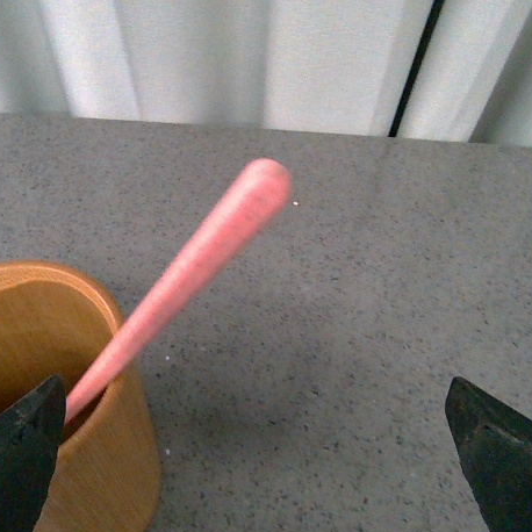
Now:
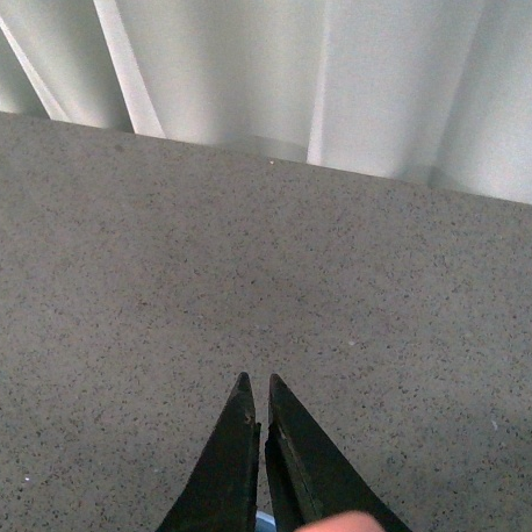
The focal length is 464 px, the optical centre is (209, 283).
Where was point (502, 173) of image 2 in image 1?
[82, 93]
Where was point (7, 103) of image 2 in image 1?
out of view
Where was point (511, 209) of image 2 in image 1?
[99, 125]
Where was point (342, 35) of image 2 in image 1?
out of view
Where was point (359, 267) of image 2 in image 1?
out of view
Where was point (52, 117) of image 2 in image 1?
out of view
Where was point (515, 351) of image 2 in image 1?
[69, 224]
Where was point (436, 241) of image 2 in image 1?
[26, 154]
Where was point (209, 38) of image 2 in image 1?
out of view
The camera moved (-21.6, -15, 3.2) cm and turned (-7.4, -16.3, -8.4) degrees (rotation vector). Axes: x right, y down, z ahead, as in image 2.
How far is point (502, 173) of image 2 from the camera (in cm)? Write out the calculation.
Match in image 1: (82, 93)
Lens distortion: small
Corrected for the turn = (82, 93) rotated by (7.4, 16.3, 8.4) degrees = (247, 18)
Parallax in x = 247 - 502 = -255 px
Pixels from centre = 247 - 209 = 38 px
Depth = (focal length · move right - pixels from centre · move ahead) / parallax = (464 · (-21.6) - 38 · 3.2) / (-255) = (-10022.4 - 121.6) / (-255) = -10144 / (-255) = 39.8 cm
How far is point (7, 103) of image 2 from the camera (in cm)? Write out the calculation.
Match in image 1: out of view, so can't triangulate
Depth ≈ 58.1 cm
